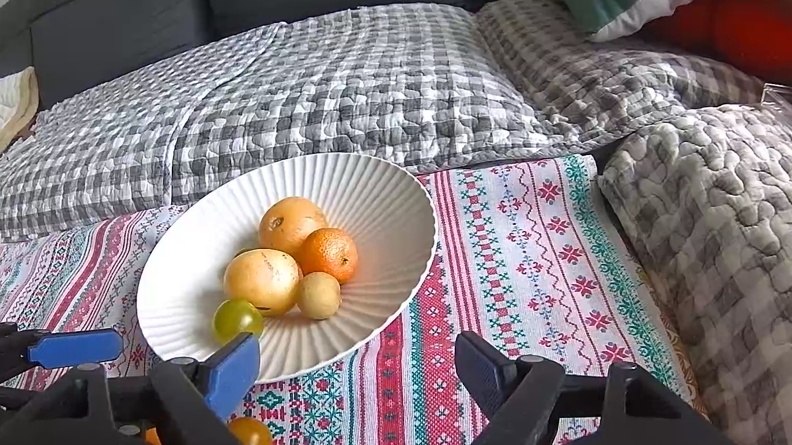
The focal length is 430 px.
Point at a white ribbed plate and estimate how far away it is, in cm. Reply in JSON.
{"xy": [365, 195], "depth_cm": 31.7}
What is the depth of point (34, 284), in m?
0.384
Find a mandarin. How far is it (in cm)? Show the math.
Pixel: (330, 252)
Opposite edges: (301, 246), (357, 261)
Size in pixels = sqrt((357 - 301)^2 + (261 - 246)^2) = 58 px
Real size ≈ 3.7 cm
Depth = focal length * real size / size in pixels = 430 * 3.7 / 58 = 27.4 cm
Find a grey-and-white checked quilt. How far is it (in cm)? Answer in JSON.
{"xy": [713, 195], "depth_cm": 19.7}
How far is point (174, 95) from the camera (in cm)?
52.2
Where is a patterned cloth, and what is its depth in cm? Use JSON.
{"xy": [425, 88], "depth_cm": 37.7}
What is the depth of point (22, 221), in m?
0.461
